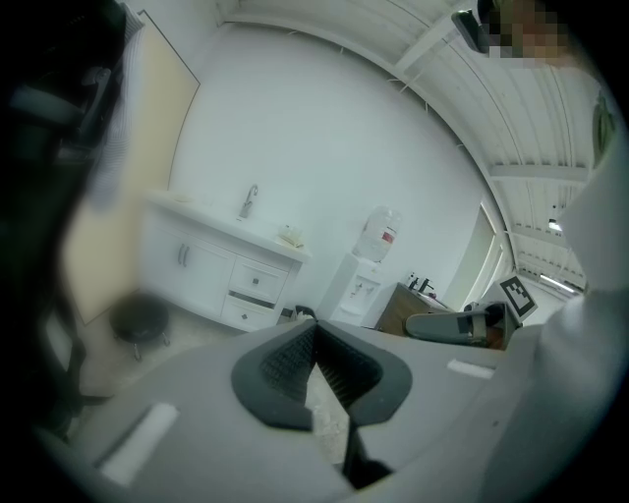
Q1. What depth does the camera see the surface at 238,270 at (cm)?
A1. around 73.1 cm

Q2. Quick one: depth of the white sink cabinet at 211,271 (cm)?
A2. around 70.3 cm

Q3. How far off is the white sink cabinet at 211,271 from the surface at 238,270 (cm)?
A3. around 15.4 cm

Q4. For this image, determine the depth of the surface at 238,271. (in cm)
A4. around 73.3 cm

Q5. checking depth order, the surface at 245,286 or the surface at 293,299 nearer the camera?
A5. the surface at 245,286

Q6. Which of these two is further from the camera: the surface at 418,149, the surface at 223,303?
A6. the surface at 418,149

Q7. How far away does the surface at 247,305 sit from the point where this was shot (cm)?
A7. around 77.8 cm

